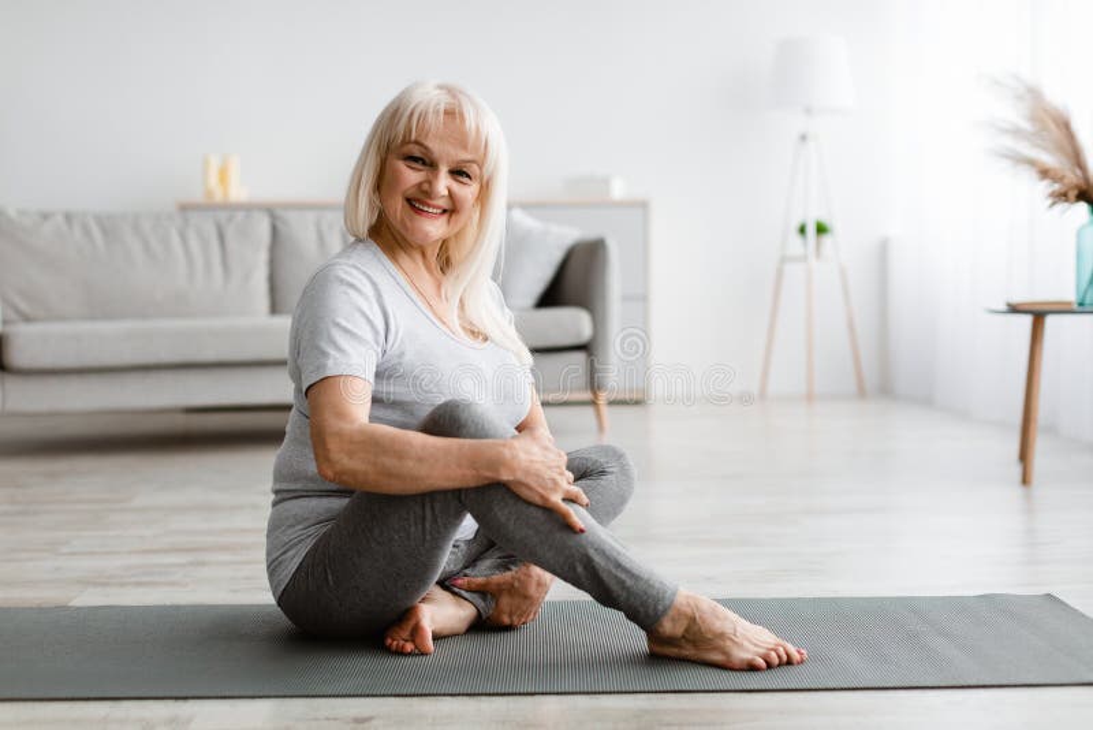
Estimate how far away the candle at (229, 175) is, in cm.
574.2
